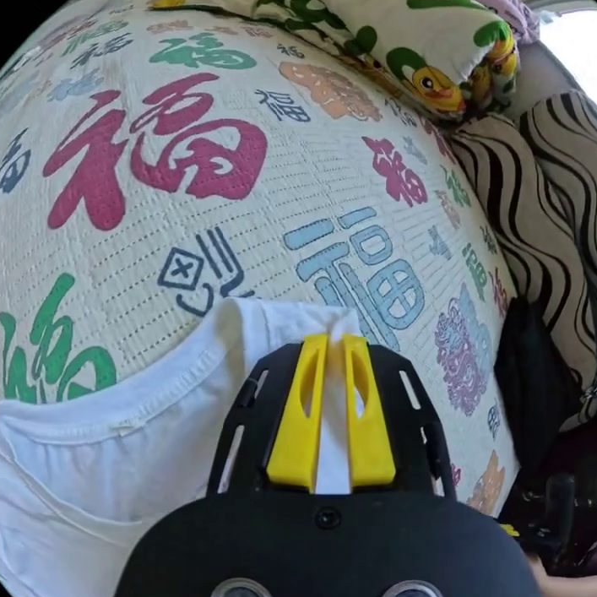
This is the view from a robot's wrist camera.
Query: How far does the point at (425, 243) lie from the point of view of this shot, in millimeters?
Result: 295 millimeters.
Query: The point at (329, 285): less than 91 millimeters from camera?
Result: No.
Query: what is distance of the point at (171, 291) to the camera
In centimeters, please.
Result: 14.8 centimeters.
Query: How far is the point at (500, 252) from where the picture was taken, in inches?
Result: 19.2 inches.
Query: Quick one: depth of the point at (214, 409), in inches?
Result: 5.4 inches.
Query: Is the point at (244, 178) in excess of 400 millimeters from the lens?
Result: No.
